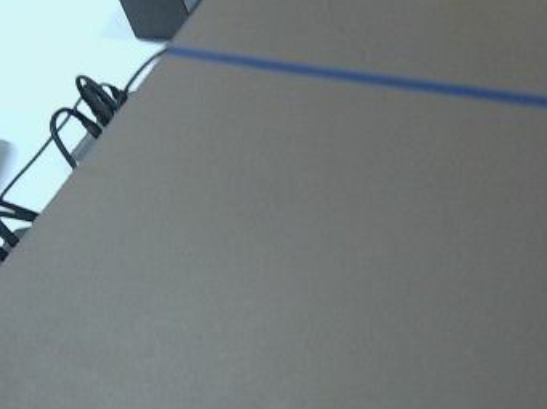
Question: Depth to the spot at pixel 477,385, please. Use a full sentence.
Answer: The depth of the spot at pixel 477,385 is 36.7 centimetres.

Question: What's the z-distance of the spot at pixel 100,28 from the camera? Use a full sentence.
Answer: The z-distance from the camera to the spot at pixel 100,28 is 86.3 centimetres.

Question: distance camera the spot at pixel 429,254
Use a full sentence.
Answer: The distance from the camera to the spot at pixel 429,254 is 42.9 centimetres.

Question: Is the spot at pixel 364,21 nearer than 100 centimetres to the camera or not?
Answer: yes

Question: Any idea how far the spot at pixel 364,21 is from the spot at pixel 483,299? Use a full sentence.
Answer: The actual distance between the spot at pixel 364,21 and the spot at pixel 483,299 is close to 27.5 centimetres.

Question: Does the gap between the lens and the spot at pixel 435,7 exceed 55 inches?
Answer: no

